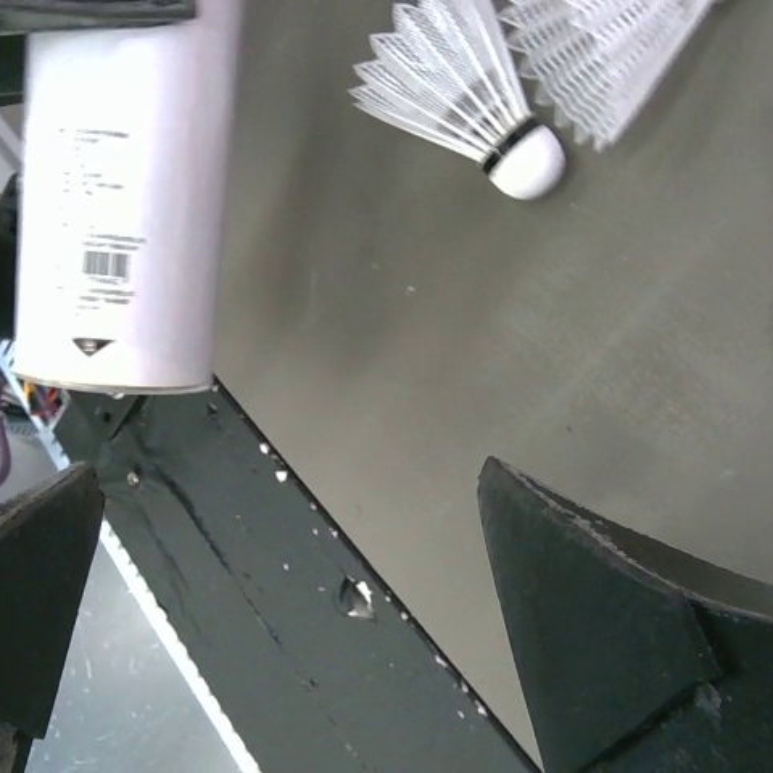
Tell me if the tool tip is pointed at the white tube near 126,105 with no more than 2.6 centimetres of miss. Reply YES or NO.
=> NO.
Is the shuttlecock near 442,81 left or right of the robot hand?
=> I'm going with right.
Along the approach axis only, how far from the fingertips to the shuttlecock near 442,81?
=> Estimated 14.8 centimetres.
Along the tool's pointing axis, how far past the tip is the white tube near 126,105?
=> 10.1 centimetres forward.
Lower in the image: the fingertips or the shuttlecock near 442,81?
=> In the image, the fingertips appear lower than the shuttlecock near 442,81.
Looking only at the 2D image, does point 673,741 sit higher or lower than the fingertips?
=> In the 2D image, point 673,741 appears lower than the fingertips.
